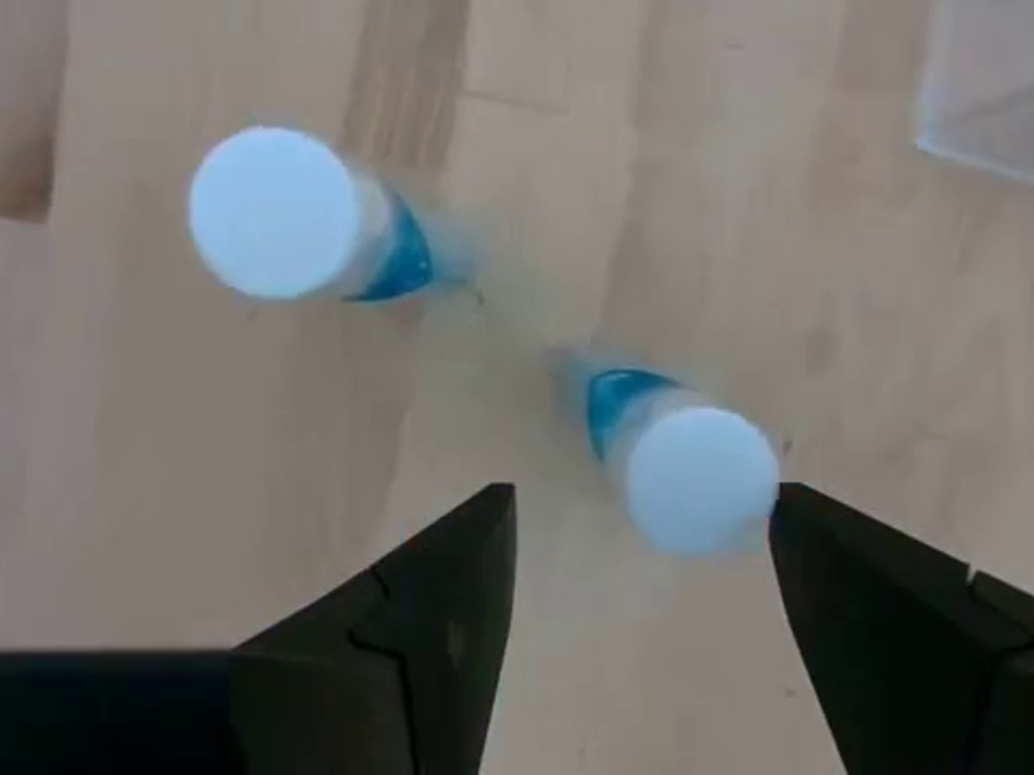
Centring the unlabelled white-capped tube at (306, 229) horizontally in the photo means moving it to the right.
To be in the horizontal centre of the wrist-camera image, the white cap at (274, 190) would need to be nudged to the right.
